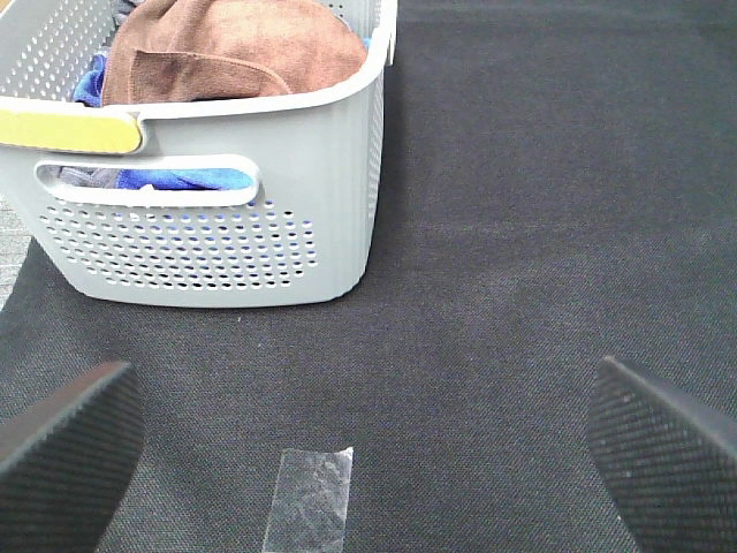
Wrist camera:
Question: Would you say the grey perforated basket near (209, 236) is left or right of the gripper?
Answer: The grey perforated basket near (209, 236)? left.

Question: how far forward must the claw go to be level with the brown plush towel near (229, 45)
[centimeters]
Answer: Approx. 38.7 cm.

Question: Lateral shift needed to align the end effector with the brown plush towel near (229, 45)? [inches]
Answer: Maybe 4.1 in to the left.

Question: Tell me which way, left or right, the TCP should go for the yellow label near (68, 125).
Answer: The answer is left.

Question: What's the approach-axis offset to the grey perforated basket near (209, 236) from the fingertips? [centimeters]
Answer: Around 22.6 cm forward.

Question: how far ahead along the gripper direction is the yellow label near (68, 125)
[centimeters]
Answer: 16.8 cm forward.

